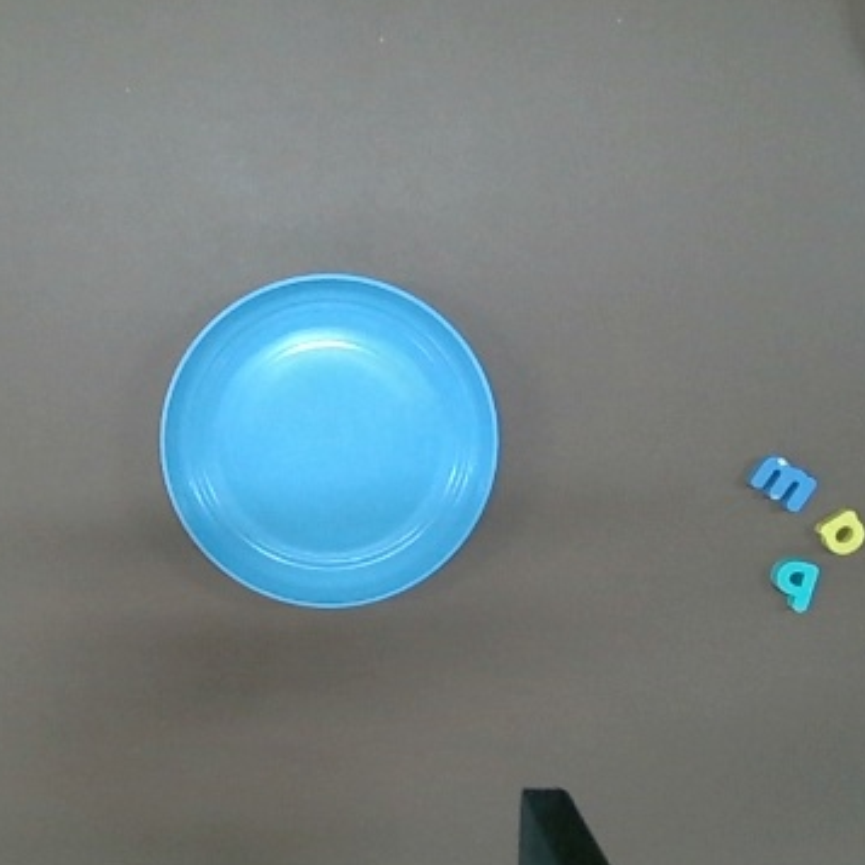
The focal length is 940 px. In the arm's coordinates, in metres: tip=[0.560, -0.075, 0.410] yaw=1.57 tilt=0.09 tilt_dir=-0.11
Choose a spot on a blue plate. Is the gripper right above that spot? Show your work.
Blue plate: at (328, 447)
Spot straight below the gripper: (295, 442)
Error right in the image ≈ 0.020 m
Error up in the image ≈ -0.003 m
Image right, in the arm's axes = (cos(yaw), sin(yaw)) = (cos(1.57), sin(1.57)) = (0.001, 1.000)
Image up, in the arm's axes = (-sin(yaw), cos(yaw)) = (-1.000, 0.001)
Move = error right · image right + error up · image up = 0.020 · (0.001, 1.000) + (-0.003) · (-1.000, 0.001) = (0.003, 0.020) m
Goal = tip + move = (0.560, -0.075) + (0.003, 0.020) = (0.563, -0.055) m
Length of the move = √(0.003² + 0.020²) = 0.02022 m
Lined up (within 0.02 m)? 0.02022 ≥ 0.02, so no
